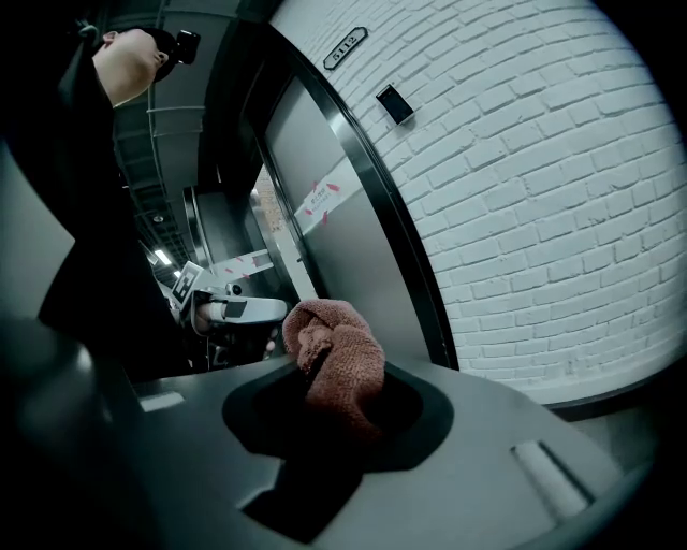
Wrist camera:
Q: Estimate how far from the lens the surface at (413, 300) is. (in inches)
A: 22.2 in.
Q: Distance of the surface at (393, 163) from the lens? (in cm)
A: 48.6 cm.
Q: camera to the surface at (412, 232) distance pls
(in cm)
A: 50.9 cm.
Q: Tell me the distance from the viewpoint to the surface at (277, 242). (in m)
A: 2.201 m.
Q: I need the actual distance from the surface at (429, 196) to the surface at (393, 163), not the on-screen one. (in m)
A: 0.171 m.
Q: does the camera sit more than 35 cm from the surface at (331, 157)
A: Yes.
